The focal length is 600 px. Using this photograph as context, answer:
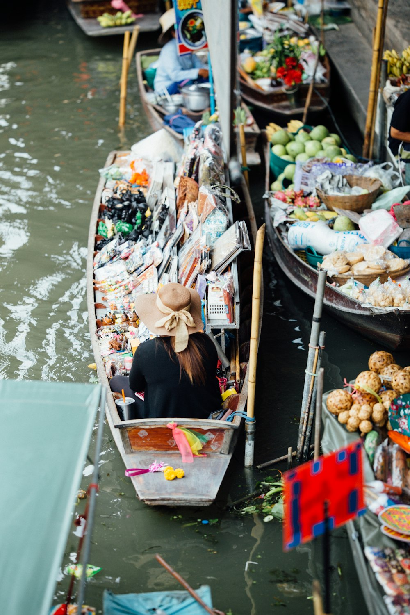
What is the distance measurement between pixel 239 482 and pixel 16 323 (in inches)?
109

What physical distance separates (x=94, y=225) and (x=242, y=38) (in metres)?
5.73

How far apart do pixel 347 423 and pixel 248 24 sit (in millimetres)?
9577

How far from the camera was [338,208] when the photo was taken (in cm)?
581

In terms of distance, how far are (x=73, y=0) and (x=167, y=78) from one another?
4658 millimetres

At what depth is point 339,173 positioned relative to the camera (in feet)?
20.6

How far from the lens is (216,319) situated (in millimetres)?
4152

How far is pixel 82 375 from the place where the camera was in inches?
195

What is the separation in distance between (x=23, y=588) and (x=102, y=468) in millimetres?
1984

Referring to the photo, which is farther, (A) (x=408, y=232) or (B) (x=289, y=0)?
(B) (x=289, y=0)

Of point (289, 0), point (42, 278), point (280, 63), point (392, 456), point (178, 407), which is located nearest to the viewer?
point (392, 456)

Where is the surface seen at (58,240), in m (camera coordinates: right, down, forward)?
(-1.67, -0.76, 6.79)

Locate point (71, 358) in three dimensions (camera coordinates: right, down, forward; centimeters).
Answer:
(-115, 44, 516)

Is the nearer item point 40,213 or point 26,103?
point 40,213

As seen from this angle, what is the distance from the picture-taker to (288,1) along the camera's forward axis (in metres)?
12.7

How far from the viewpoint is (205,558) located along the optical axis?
3.48 metres

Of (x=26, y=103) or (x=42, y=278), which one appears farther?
(x=26, y=103)

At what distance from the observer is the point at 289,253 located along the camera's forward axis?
562 centimetres

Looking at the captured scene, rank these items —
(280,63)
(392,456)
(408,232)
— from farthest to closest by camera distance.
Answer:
(280,63), (408,232), (392,456)

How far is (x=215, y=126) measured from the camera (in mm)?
6492

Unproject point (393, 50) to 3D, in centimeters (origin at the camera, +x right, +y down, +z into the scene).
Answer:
(235, -321, 743)

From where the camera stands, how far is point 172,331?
11.8ft

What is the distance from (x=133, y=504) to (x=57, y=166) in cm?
567
